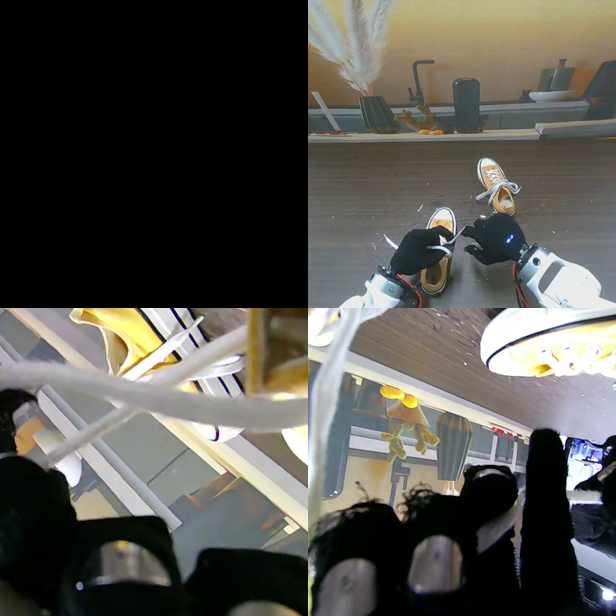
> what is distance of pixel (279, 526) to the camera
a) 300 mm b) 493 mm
b
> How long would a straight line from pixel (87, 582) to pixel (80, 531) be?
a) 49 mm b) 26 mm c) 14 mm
c
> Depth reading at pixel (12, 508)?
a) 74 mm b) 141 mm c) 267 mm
a
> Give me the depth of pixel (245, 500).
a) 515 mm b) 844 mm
a
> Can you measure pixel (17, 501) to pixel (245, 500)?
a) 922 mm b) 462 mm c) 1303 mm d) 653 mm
b
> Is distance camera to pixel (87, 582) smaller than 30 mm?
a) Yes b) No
b
